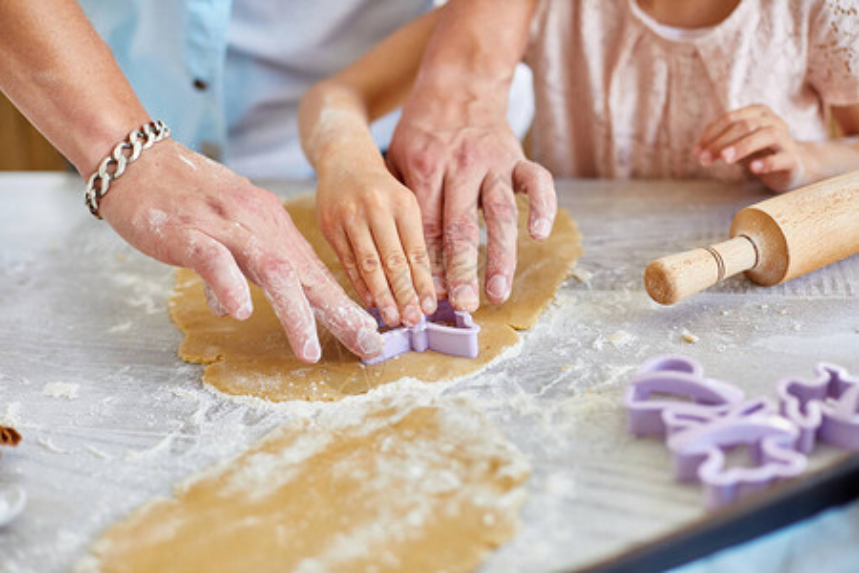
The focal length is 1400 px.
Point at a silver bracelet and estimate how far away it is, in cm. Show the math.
Pixel: (121, 161)
Edge pixels: (86, 205), (161, 121)
Size in the image = √((161 − 86)² + (205 − 121)²) = 113 px
Physical size ≈ 7.4 cm
Depth = focal length × physical size / size in the image = 1400 × 7.4 / 113 = 91.7 cm
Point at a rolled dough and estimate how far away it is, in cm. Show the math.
Pixel: (342, 369)
Edge pixels: (186, 358), (567, 274)
Size in the image = √((567 − 186)² + (358 − 274)²) = 390 px
Physical size ≈ 25.6 cm
Depth = focal length × physical size / size in the image = 1400 × 25.6 / 390 = 91.9 cm
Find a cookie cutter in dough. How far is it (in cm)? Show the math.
Pixel: (432, 335)
Edge pixels: (361, 360), (480, 329)
Size in the image = √((480 − 361)² + (360 − 329)²) = 123 px
Physical size ≈ 7.8 cm
Depth = focal length × physical size / size in the image = 1400 × 7.8 / 123 = 88.8 cm
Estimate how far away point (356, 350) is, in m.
0.874
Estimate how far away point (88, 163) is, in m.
0.935
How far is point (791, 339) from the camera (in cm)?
87.6
